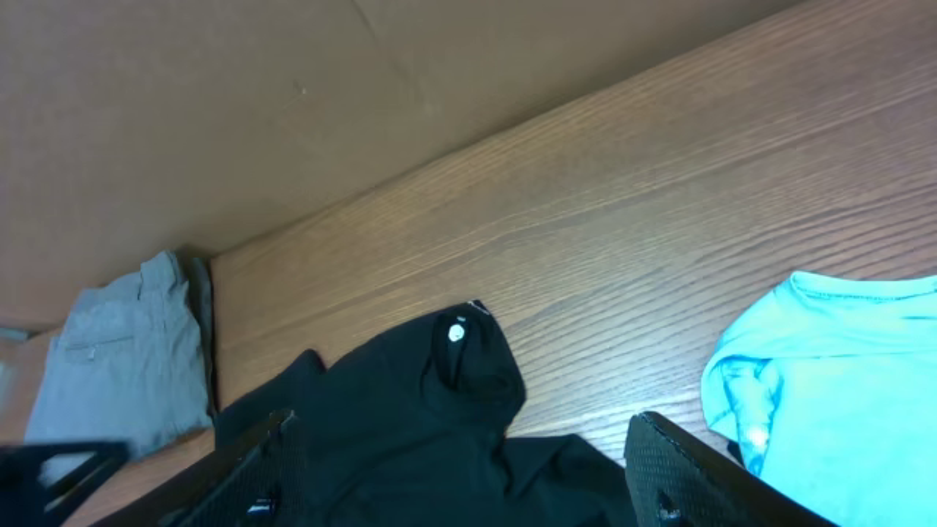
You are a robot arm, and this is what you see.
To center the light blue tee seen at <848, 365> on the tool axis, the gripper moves 31.3 cm right and 16.6 cm down.
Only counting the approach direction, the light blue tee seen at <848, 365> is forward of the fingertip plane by 24.5 cm.
